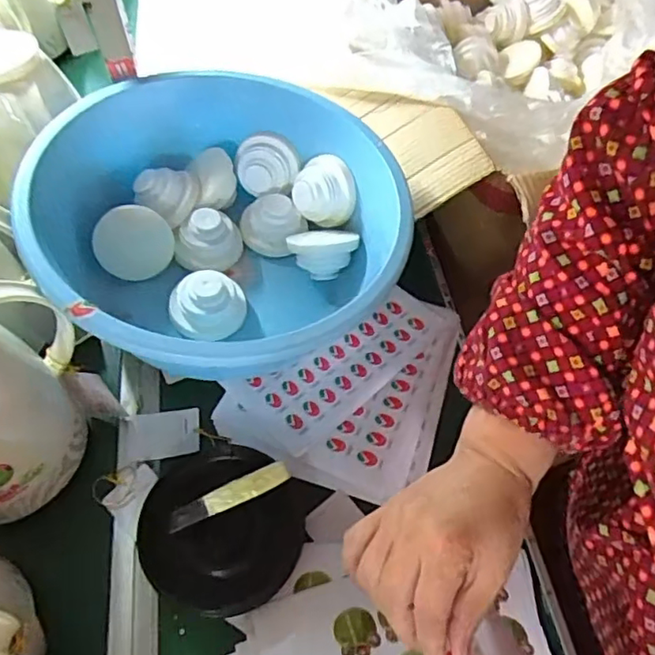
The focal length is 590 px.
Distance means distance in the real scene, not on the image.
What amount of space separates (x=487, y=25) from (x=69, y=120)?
80.3 cm

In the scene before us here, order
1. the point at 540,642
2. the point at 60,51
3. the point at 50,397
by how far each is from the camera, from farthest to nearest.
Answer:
the point at 60,51, the point at 50,397, the point at 540,642

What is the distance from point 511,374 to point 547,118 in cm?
46.7

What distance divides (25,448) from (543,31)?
1.06m

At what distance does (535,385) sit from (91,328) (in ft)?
1.10

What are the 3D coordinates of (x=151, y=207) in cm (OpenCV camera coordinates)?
(-19.1, -13.0, 64.1)

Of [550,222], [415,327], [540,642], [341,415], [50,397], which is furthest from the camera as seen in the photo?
[415,327]

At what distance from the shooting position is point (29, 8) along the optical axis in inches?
37.47

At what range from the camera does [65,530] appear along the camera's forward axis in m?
0.53

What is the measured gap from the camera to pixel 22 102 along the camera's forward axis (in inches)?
23.32

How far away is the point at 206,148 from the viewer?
707 millimetres

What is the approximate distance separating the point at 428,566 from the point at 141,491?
0.30 meters

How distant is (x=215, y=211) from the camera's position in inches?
26.23

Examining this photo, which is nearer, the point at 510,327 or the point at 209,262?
the point at 510,327

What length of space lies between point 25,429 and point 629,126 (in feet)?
1.56

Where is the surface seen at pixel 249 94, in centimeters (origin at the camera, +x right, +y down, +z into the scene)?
(-8.9, -26.4, 67.2)

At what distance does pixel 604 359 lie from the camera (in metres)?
0.36

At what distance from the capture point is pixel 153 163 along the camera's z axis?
68.8 cm

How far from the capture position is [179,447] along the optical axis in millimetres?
573

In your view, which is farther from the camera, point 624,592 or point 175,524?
point 175,524

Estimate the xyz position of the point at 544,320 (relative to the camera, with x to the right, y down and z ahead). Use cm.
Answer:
(13.2, -0.4, 36.2)

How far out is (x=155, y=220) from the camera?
64.0cm

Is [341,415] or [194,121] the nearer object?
[341,415]
